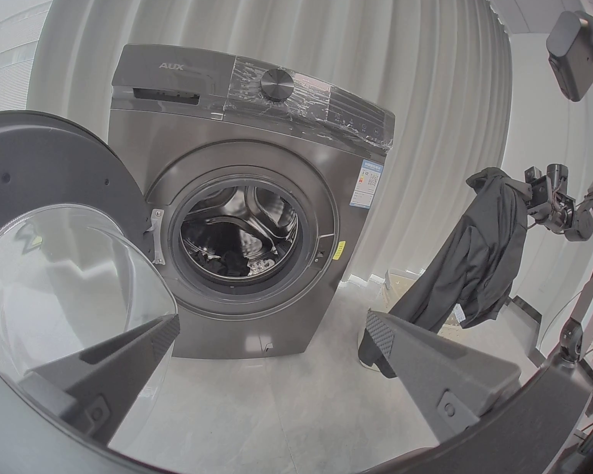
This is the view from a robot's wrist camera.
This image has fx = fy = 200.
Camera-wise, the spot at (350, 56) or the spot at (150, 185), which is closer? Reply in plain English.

Between the spot at (350, 56) and the spot at (150, 185), the lens is nearest to the spot at (150, 185).

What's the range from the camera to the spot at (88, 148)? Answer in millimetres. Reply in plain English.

From the viewpoint of this photo, the spot at (88, 148) is 124mm away.

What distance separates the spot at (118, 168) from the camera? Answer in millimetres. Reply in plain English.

The picture puts the spot at (118, 168) at a depth of 180mm.

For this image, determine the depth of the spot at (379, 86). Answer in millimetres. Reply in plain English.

Along the camera's viewing axis, the spot at (379, 86) is 717mm out.

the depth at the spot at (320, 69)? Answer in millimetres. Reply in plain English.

In this image, the depth of the spot at (320, 69) is roughly 658mm.

